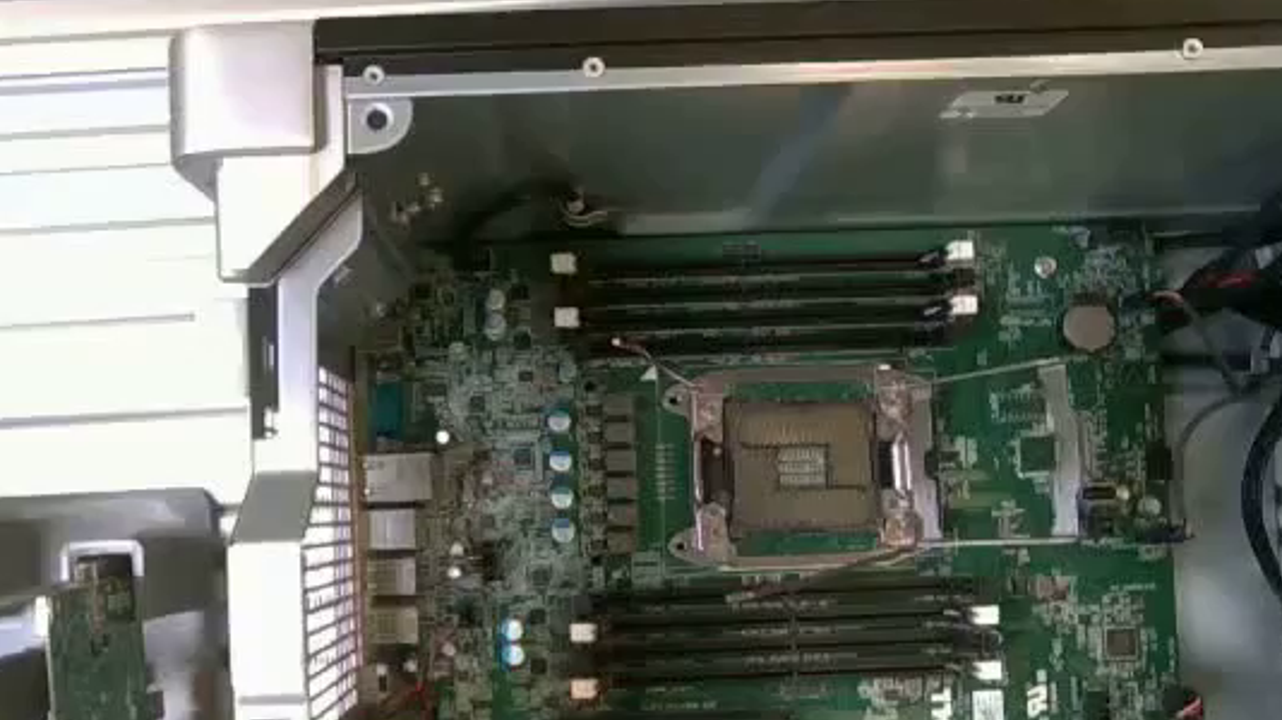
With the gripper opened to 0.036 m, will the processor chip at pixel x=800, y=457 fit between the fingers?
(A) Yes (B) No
B
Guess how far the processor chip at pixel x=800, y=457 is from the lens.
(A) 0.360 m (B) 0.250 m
A
